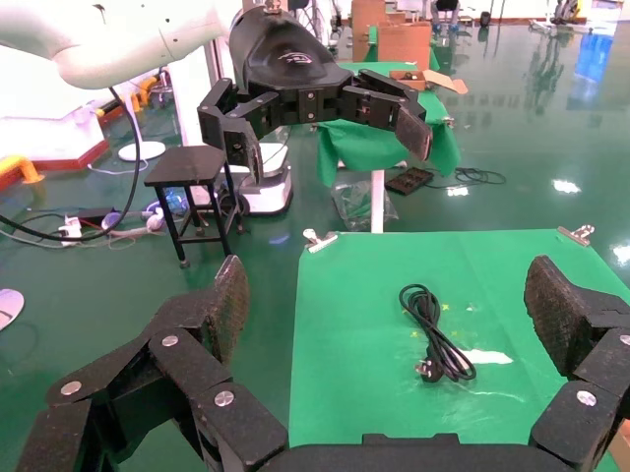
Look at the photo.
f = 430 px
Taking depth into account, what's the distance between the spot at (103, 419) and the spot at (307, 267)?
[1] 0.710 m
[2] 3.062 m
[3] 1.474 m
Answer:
1
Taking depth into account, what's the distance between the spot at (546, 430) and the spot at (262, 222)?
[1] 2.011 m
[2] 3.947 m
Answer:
1
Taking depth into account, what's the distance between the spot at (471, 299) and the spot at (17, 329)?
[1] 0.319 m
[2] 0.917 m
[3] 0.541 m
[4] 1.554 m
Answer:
4
